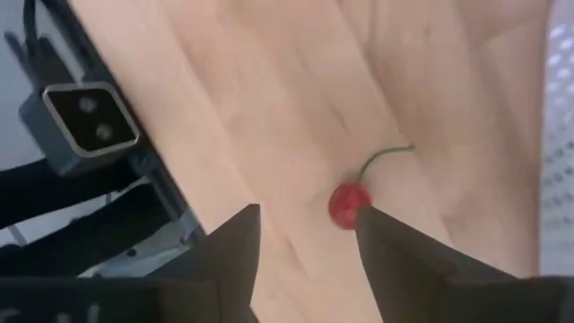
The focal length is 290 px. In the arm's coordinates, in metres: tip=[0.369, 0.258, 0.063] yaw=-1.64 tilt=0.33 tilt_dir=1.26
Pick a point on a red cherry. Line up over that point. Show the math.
Red cherry: pixel (348, 202)
Where the gripper would land: (340, 163)
Offset right in the image ≈ 0.008 m
Offset up in the image ≈ -0.016 m
Image right, in the arm's axes = (cos(yaw), sin(yaw)) = (cos(-1.64), sin(-1.64)) = (-0.069, -0.998)
Image up, in the arm's axes = (-sin(yaw), cos(yaw)) = (0.998, -0.069)
Move = offset right × image right + offset up × image up = 0.008 × (-0.069, -0.998) + (-0.016) × (0.998, -0.069) = (-0.017, -0.007) m
Target = tip + move = (0.369, 0.258) + (-0.017, -0.007) = (0.352, 0.251) m
Distance to move = √((-0.017)² + (-0.007)²) = 0.018 m
Lined up to begin with (within 0.02 m)? 0.018 < 0.02, so yes
